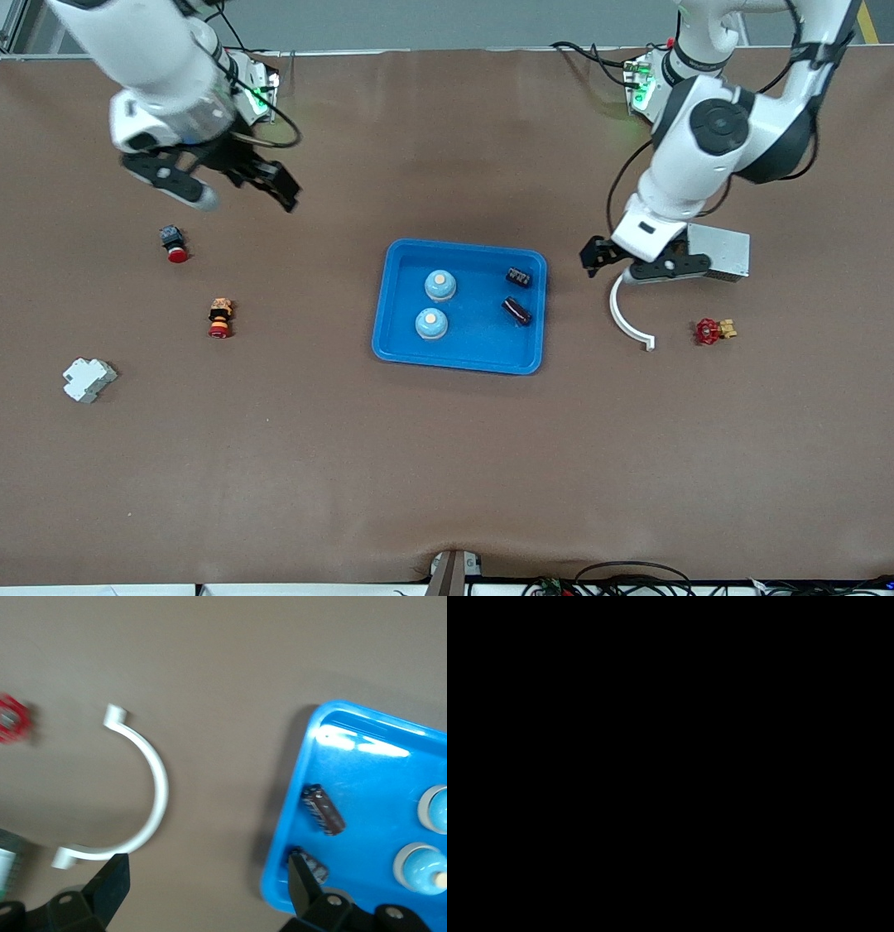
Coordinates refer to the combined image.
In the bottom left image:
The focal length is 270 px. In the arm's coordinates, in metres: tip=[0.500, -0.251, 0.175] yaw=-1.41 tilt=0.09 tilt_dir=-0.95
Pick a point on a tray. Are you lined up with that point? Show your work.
Tray: pixel (363, 772)
Where the gripper would land: (206, 810)
Offset right in the image: about 0.206 m
Offset up in the image: about 0.042 m
Image right, in the arm's axes = (cos(yaw), sin(yaw)) = (cos(-1.41), sin(-1.41)) = (0.160, -0.987)
Image up, in the arm's axes = (-sin(yaw), cos(yaw)) = (0.987, 0.160)
Move = offset right * image right + offset up * image up = 0.206 * (0.160, -0.987) + 0.042 * (0.987, 0.160) = (0.074, -0.197) m
Target = tip + move = (0.500, -0.251) + (0.074, -0.197) = (0.574, -0.448) m
Distance to move = sqrt(0.074^2 + (-0.197)^2) = 0.210 m
Lined up (within 0.02 m)? 0.210 >= 0.02, so no
